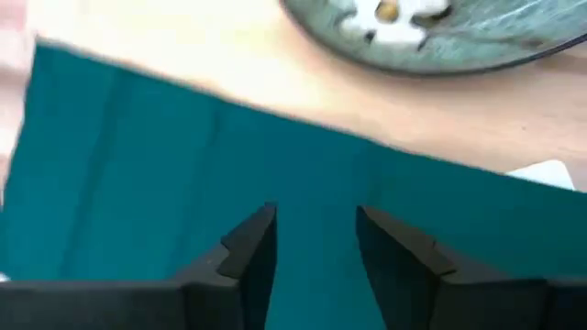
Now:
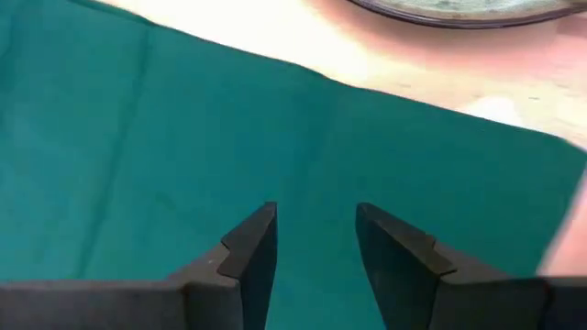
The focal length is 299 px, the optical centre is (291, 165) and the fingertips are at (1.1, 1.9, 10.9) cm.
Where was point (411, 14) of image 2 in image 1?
[403, 68]
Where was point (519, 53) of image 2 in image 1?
[508, 92]
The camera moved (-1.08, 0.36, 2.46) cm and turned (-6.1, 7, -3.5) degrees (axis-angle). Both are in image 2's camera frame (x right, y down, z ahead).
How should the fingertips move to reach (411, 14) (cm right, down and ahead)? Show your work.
In image 1: (403, 68)
Lens distortion: small
Corrected for the turn = (403, 68) rotated by (6.1, -7, 3.5) degrees = (373, 42)
Disparity in x = 373 - 411 = -38 px
Pixels from centre = 373 - 291 = 82 px
Depth = (focal length * move right - pixels from centre * move ahead) / disparity = (299 * (-1.08) - 82 * 2.46) / (-38) = (-322.92 - 201.72) / (-38) = -524.64 / (-38) = 13.8 cm
Right of the camera = (x - centre x) * depth / focal length = (411 - 291) * 13.8 / 299 = 5.5 cm
Down from the camera = (y - centre y) * depth / focal length = (14 - 165) * 13.8 / 299 = -7.0 cm
From the fingertips = (right, down, depth) - fingertips = (5.5, -7.0, 13.8) - (1.1, 1.9, 10.9) = (4.4, -8.9, 2.9) cm
Would the fingertips close on that exact spot? no
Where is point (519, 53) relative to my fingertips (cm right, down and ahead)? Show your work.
In image 1: (508, 92)
Lens distortion: small
Corrected for the turn = (508, 92) rotated by (6.1, -7, 3.5) degrees = (466, 76)
Disparity in x = 466 - 519 = -53 px
Pixels from centre = 466 - 291 = 175 px
Depth = (focal length * move right - pixels from centre * move ahead) / disparity = (299 * (-1.08) - 175 * 2.46) / (-53) = (-322.92 - 430.5) / (-53) = -753.42 / (-53) = 14.2 cm
Right of the camera ~ 11.0 cm
Down from the camera ~ -5.4 cm
From the fingertips = (right, down, depth) - fingertips = (11.0, -5.4, 14.2) - (1.1, 1.9, 10.9) = (9.9, -7.3, 3.3) cm
Would the fingertips close on that exact spot? no
